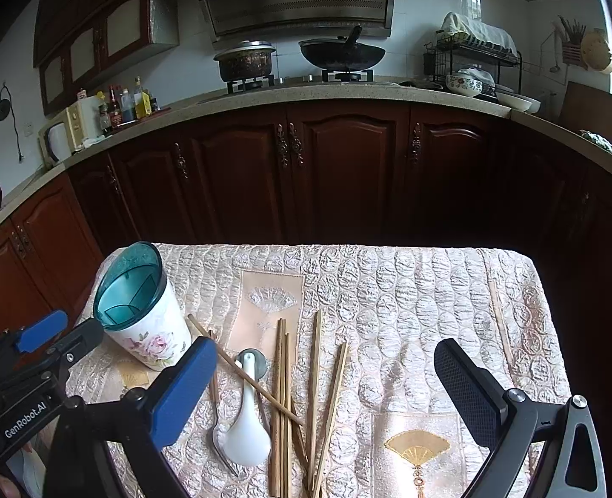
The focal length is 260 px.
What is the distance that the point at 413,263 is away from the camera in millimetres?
360

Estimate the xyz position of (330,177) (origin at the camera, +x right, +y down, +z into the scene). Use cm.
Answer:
(8.2, -24.5, 87.9)

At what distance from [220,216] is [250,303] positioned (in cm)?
71.7

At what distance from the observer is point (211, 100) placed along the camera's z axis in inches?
29.37

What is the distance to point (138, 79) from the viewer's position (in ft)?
3.064

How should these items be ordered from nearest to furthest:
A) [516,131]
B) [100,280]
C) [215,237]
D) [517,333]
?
[517,333] < [100,280] < [516,131] < [215,237]

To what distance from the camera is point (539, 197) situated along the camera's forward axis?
550 mm

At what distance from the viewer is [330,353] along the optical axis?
309 mm

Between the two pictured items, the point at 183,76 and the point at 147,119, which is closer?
the point at 147,119

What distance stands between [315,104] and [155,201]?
0.757 metres

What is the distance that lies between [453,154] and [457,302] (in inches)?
26.50

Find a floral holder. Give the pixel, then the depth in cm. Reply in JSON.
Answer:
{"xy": [148, 337], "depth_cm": 25.5}

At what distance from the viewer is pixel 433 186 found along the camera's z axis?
84.7 centimetres

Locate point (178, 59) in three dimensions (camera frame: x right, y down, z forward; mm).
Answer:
(-727, -1061, 1045)

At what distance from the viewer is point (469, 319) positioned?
0.304 m

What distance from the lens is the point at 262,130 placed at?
2.608ft

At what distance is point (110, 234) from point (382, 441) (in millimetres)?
1466

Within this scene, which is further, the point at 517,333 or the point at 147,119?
the point at 147,119
